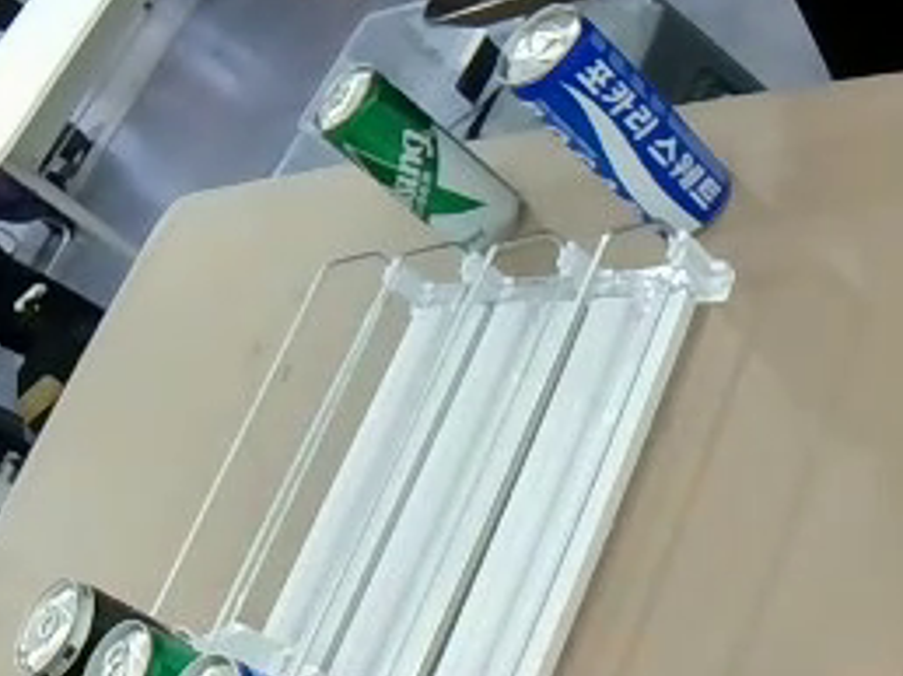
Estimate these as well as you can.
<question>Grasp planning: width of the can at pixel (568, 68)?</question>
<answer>Roughly 0.051 meters</answer>
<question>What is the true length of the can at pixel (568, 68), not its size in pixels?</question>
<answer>Roughly 0.135 meters</answer>
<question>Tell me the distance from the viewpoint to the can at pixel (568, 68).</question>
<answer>Roughly 0.579 meters</answer>
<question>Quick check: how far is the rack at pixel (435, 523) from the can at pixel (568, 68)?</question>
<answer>Roughly 0.242 meters</answer>
